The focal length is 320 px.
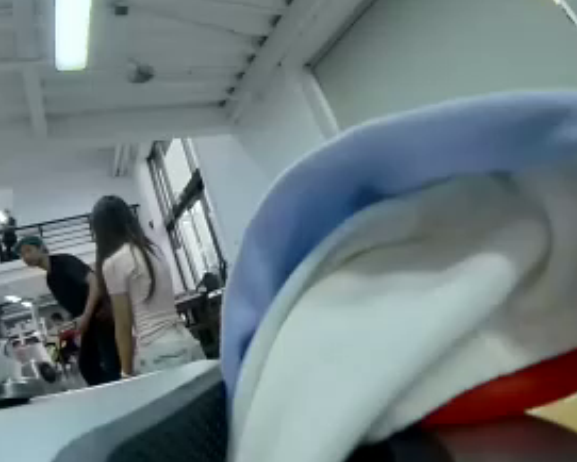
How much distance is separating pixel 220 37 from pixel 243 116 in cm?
110.0

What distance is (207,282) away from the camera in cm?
350.4

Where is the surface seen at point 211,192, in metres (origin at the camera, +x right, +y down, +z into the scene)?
(-1.123, -0.555, 4.582)

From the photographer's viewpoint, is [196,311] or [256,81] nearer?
[256,81]

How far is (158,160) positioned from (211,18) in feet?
10.673

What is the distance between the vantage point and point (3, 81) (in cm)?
186.7

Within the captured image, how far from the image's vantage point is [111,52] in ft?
7.078

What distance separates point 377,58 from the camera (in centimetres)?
232.2

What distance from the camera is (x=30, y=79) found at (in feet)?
5.893

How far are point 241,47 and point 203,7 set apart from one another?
2.308 ft

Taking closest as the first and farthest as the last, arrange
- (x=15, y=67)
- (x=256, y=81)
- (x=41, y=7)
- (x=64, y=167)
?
(x=41, y=7)
(x=15, y=67)
(x=256, y=81)
(x=64, y=167)

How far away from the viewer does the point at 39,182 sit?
4.568 metres

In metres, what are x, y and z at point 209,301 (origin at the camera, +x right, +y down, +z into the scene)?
(-0.881, 0.808, 3.546)

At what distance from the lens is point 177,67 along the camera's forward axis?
106.45 inches

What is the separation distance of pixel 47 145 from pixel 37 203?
278.1 centimetres

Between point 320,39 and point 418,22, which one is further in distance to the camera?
point 320,39

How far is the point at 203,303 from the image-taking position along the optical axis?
3.632 m

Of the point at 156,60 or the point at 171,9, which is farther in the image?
the point at 156,60

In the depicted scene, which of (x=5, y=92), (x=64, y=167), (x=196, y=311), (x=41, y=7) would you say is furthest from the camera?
(x=64, y=167)

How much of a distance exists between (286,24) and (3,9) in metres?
2.256

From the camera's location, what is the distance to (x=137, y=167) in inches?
203.76

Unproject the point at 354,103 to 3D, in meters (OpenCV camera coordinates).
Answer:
(0.588, -1.096, 2.633)

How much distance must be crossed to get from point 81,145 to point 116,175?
283.9cm
